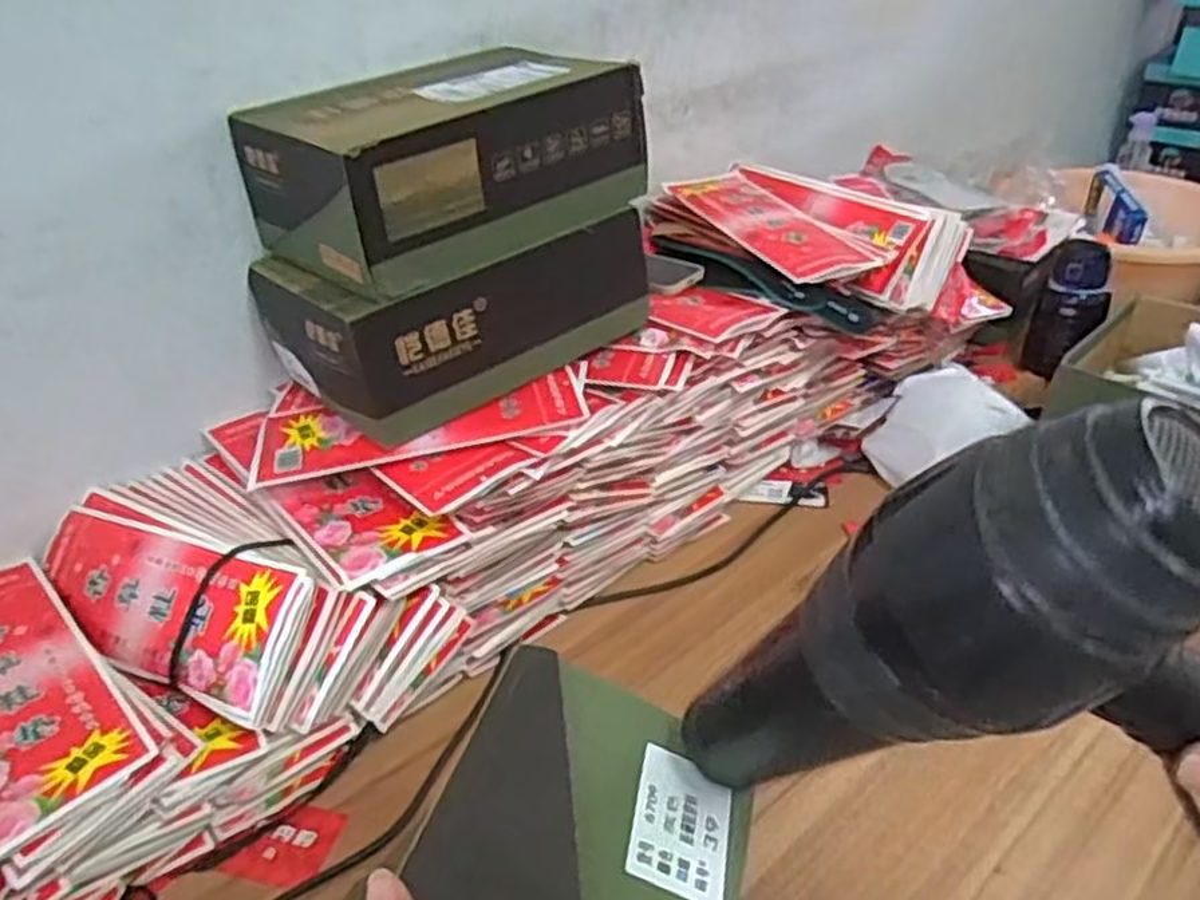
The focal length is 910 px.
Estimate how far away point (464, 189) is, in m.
0.781
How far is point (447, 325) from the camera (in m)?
0.828
